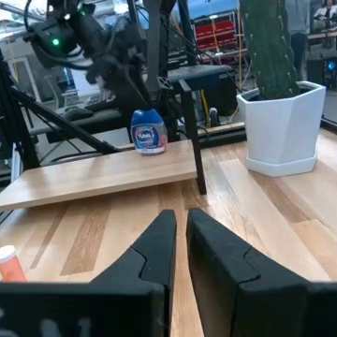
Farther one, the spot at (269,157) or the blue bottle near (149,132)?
The blue bottle near (149,132), I'd say.
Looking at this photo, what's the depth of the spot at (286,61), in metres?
I'd estimate 0.497 metres.
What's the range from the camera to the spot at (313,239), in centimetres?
Estimated at 38.2 centimetres.
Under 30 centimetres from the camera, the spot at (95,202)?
No
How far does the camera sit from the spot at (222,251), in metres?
The spot at (222,251) sits about 0.072 metres away.
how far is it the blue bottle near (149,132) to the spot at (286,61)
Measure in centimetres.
The distance is about 29.9 centimetres.
